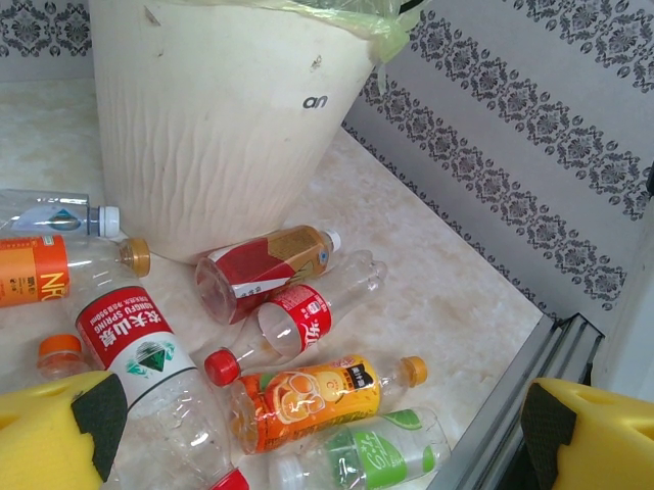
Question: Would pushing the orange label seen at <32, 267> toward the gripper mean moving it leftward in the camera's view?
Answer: no

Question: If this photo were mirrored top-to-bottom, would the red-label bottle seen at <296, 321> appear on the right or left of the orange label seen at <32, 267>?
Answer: right

